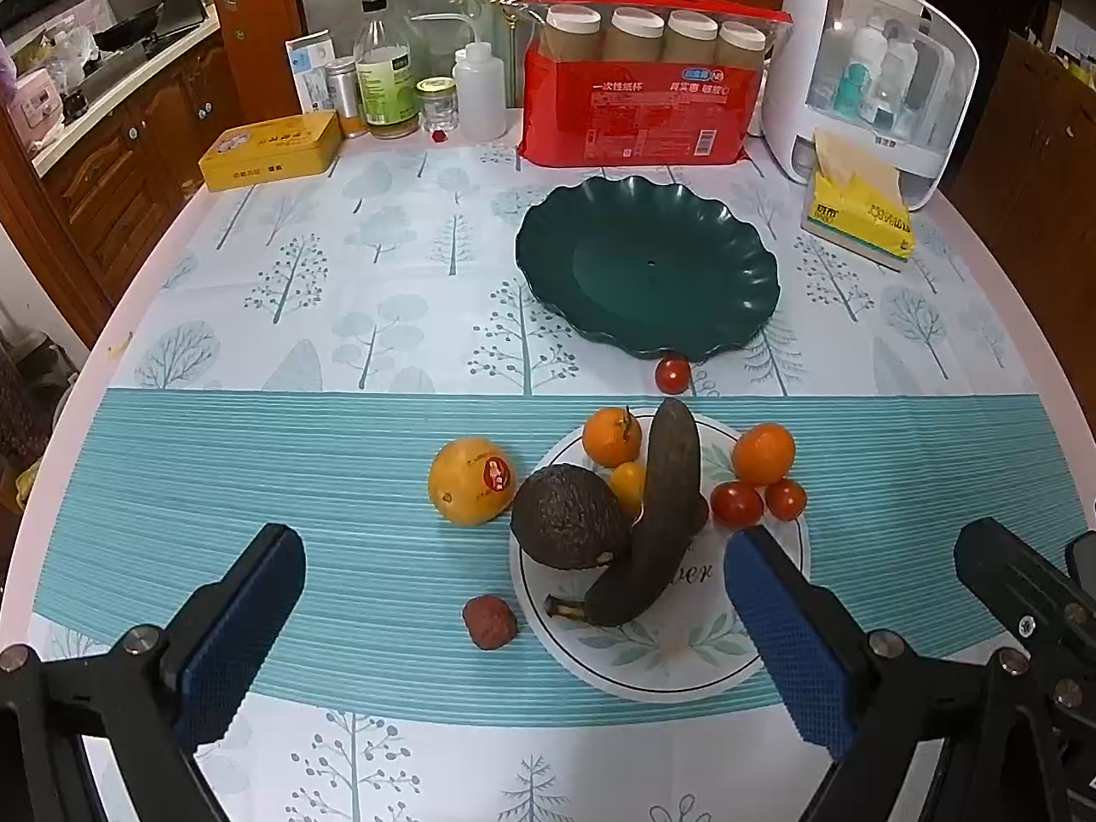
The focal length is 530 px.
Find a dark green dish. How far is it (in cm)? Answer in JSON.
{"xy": [650, 269], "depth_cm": 45.8}
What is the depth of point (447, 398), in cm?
38.8
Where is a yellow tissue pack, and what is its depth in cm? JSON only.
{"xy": [854, 205], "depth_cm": 45.8}
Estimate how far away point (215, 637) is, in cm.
7.0
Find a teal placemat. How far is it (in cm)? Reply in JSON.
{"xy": [177, 477], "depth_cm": 34.8}
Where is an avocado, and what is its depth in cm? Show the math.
Position in the image: (570, 520)
Endpoints: (538, 470), (593, 567)
Size in the image = √((593 - 538)² + (567 - 470)²) = 112 px
Actual size ≈ 6.2 cm
Depth = focal length × actual size / size in the image = 530 × 6.2 / 112 = 29.3 cm
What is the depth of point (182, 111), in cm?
138.2
